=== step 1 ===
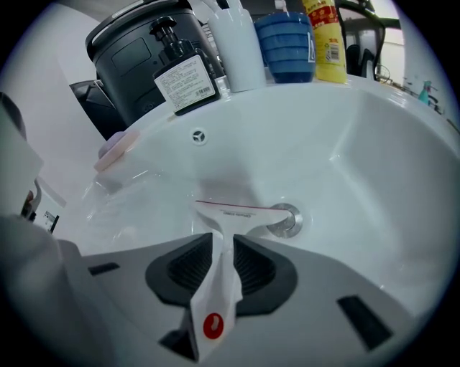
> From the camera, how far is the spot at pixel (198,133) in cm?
Close to 13.8cm.
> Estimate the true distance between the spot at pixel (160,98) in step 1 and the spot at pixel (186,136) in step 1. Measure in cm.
I get 41.7cm.
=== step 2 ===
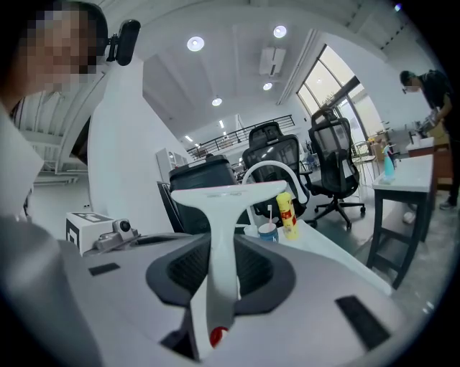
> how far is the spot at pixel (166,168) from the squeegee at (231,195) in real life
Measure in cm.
Somewhere around 223.7cm.
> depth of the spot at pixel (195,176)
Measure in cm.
Looks like 79.4cm.
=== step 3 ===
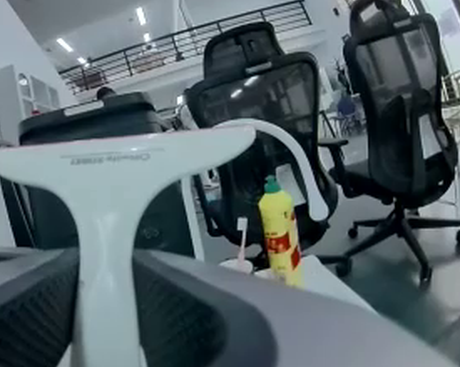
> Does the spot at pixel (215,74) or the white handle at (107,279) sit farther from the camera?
I'd go with the spot at pixel (215,74).
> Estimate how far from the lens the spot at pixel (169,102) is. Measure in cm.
That's 525.7cm.
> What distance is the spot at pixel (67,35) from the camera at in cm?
I'd estimate 419.4cm.
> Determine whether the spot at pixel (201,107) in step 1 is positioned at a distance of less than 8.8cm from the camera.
no
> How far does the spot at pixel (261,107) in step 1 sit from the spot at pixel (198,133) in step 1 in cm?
Around 8.9cm.
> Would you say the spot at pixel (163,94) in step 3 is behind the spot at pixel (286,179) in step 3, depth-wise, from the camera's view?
yes
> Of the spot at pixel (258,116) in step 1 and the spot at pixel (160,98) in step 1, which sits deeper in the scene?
The spot at pixel (160,98) in step 1.
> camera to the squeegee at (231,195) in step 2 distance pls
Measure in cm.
The depth is 11.6cm.
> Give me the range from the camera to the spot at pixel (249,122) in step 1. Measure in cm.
The depth is 13.0cm.
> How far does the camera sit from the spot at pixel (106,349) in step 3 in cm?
Close to 9.6cm.
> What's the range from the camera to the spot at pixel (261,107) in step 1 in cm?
Around 11.6cm.
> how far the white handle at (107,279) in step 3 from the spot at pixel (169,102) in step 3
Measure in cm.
Roughly 558.9cm in a straight line.
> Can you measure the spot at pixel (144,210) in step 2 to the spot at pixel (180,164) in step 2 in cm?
My estimate is 228.7cm.
